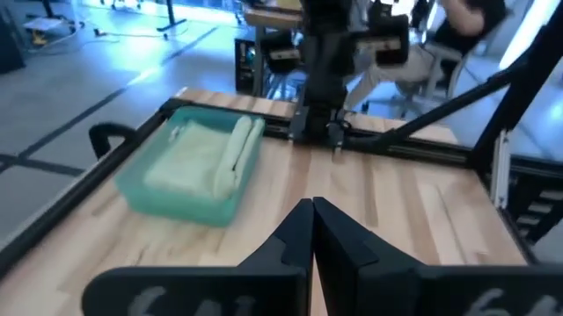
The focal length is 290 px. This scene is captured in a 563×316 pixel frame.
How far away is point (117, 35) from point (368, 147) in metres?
4.17

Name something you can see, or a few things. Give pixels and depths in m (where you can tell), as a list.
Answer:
- rigid teal plastic tray (176,204): 0.421 m
- pale wooden desk (413,202): 0.525 m
- seated person (457,35)

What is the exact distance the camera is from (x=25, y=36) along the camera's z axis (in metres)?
3.16

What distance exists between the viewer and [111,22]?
3.98 m

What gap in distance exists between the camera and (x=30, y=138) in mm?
1943

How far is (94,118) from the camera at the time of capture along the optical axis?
2.18 metres

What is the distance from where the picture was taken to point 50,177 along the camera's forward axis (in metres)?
1.66

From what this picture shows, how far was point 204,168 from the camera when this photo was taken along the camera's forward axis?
1.581 ft

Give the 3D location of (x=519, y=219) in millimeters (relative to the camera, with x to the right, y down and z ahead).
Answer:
(550, 138, 658)

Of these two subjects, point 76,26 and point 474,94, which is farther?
point 76,26

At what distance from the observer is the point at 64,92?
2.48 metres

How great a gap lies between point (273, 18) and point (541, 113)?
2.98 meters

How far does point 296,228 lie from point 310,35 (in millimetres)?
310

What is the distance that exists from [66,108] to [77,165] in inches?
33.28

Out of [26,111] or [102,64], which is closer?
[26,111]

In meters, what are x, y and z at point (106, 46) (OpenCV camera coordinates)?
(-2.123, -1.369, 3.381)

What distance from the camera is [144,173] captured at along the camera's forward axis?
44.6 centimetres

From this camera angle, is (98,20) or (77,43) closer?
(77,43)
